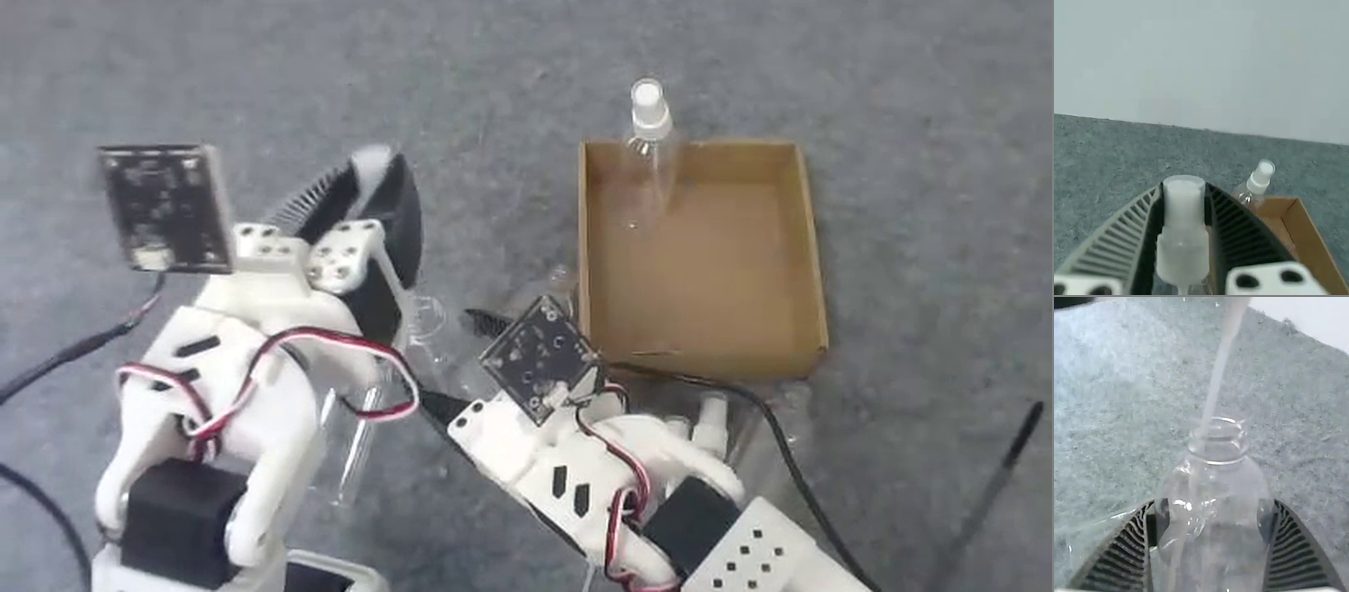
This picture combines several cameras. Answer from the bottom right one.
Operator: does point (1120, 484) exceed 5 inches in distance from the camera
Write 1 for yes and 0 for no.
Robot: 1
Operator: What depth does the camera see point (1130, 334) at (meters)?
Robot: I'd say 0.429 meters.
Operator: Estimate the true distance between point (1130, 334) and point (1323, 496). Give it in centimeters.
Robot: Around 33.0 centimeters.
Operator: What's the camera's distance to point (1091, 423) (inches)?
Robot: Roughly 12.6 inches.
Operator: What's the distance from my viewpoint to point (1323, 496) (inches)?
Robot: It's roughly 10.2 inches from the lens.
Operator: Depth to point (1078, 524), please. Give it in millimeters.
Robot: Point (1078, 524) sits about 249 millimeters away.
